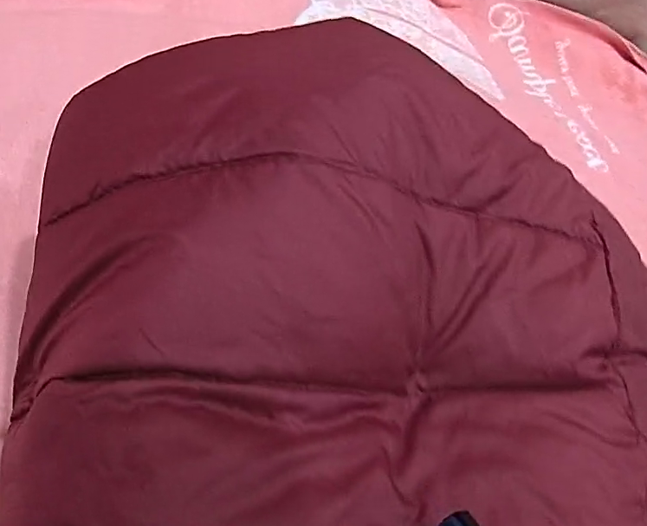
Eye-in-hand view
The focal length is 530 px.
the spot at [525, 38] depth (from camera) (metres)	0.583
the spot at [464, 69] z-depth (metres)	0.465
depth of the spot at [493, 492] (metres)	0.122
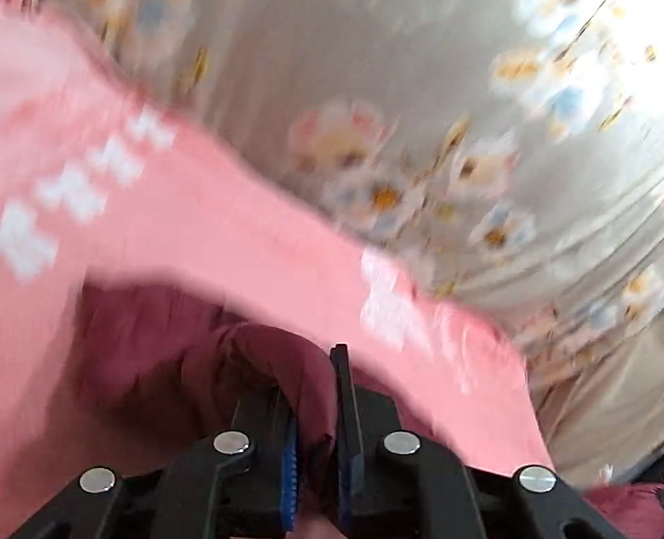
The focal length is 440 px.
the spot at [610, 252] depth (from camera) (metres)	1.004
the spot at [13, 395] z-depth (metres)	0.294
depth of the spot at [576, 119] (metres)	0.815
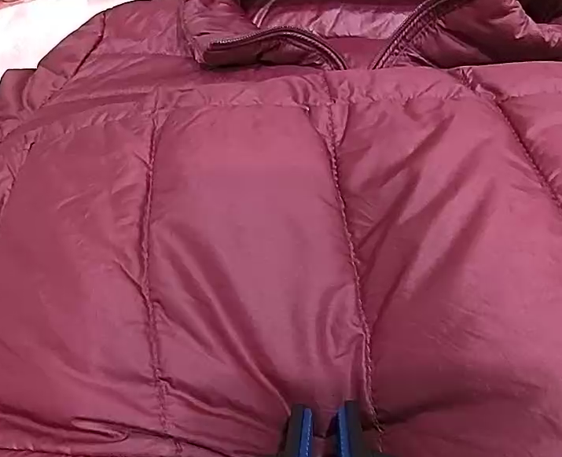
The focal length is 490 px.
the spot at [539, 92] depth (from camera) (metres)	0.163
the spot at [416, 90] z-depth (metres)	0.171
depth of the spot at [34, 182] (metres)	0.169
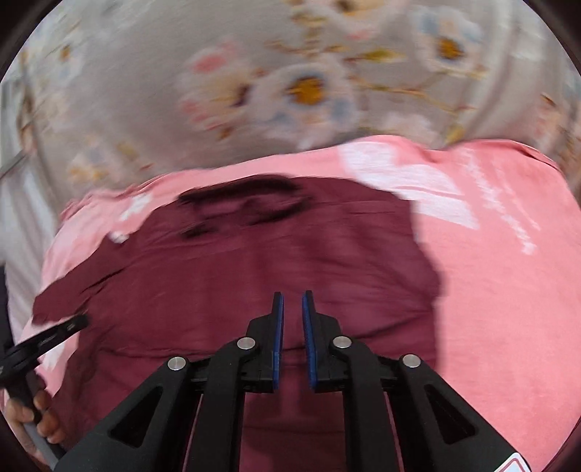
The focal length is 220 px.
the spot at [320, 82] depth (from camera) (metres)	0.323
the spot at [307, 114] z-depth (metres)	0.383
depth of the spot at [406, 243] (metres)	0.200
